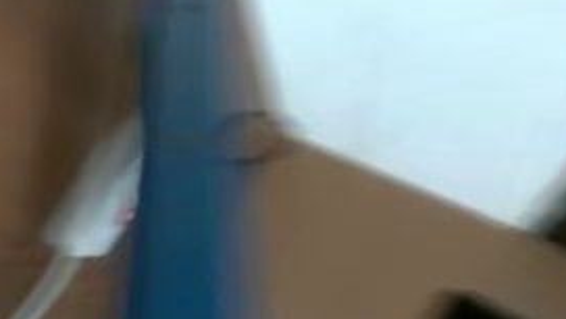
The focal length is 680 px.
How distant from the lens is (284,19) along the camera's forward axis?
0.733 m

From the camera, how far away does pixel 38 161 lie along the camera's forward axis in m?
0.481

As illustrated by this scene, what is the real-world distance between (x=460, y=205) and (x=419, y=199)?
0.054 metres

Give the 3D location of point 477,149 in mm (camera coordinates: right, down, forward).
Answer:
(217, -12, 825)

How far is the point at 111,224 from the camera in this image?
0.576 m

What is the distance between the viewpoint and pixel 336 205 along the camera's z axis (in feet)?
3.229

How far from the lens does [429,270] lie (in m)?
0.935

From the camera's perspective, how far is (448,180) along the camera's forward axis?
36.73 inches

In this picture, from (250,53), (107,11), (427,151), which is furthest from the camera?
(427,151)

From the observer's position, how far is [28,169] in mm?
474

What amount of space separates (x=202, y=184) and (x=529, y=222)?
924mm

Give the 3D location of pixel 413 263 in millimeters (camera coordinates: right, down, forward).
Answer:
(166, 138, 941)

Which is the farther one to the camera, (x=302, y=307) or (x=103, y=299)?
(x=302, y=307)

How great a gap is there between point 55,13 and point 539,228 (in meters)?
0.729

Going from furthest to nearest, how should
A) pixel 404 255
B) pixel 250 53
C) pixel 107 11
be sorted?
pixel 404 255 → pixel 250 53 → pixel 107 11

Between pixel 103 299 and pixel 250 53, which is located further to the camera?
pixel 250 53

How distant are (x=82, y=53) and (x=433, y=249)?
2.011 feet

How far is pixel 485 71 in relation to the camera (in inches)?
26.80

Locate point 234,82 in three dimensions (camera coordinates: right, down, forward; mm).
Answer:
(-58, -88, 778)

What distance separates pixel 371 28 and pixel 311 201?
1.185 feet

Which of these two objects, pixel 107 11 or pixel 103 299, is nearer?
pixel 107 11

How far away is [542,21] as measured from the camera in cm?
58.6

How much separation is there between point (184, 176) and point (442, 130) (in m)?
0.761
